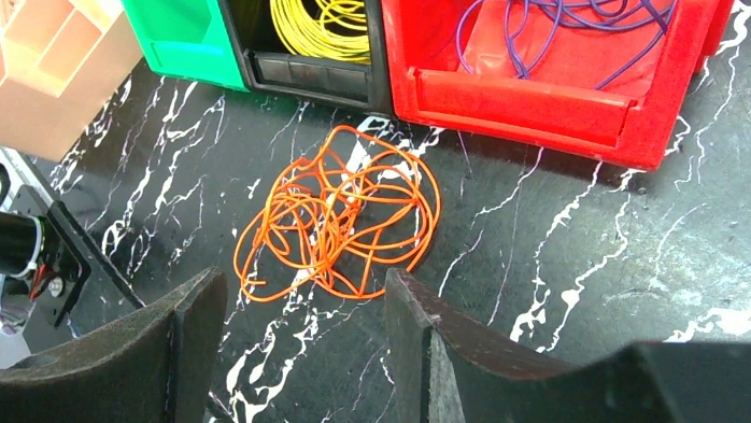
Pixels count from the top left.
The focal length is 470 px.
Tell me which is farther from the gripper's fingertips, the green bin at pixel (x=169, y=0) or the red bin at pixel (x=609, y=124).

The green bin.

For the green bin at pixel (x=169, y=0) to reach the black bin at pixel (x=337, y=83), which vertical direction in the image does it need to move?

Down.

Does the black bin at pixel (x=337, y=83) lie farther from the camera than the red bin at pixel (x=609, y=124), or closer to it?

Farther.

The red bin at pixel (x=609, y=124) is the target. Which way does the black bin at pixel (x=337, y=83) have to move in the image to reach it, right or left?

Right.

